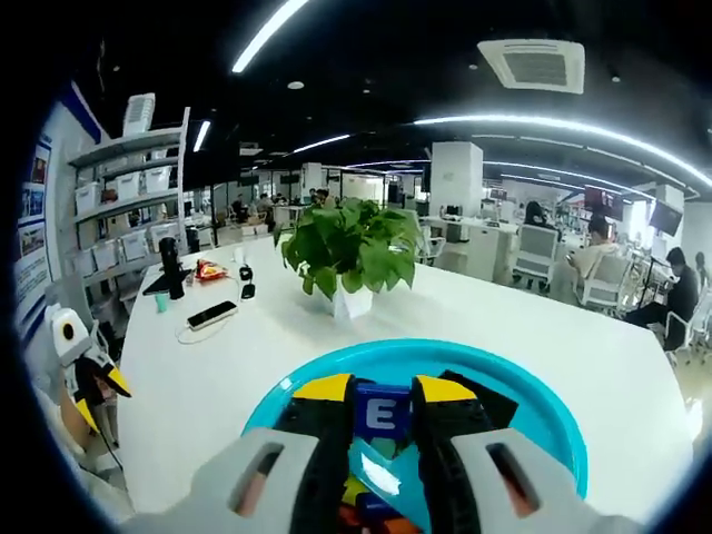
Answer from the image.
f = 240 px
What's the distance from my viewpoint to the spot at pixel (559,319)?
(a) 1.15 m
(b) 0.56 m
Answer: (b)
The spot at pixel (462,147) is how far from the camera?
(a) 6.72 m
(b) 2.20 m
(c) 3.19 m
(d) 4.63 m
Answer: (d)
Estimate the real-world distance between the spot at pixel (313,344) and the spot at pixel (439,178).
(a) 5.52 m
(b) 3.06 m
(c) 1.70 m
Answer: (a)
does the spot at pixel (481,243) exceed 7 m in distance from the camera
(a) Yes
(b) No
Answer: (b)
